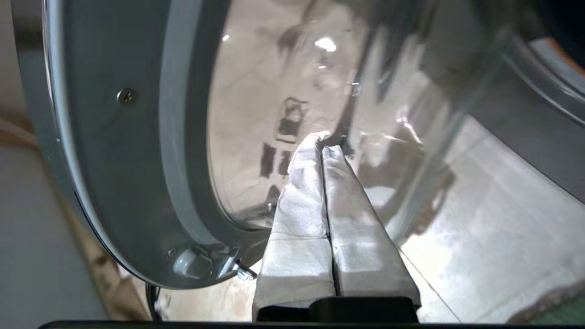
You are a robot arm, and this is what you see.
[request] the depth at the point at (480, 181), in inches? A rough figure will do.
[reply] Close to 30 inches.
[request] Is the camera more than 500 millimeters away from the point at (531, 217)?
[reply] Yes.
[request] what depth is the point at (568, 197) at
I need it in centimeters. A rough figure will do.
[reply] I'd estimate 70 centimeters.
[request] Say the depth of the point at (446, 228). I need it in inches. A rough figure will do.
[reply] About 31 inches.
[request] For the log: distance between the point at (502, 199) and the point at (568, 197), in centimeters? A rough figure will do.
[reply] Approximately 13 centimeters.
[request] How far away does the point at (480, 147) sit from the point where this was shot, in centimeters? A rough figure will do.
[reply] The point at (480, 147) sits about 78 centimeters away.
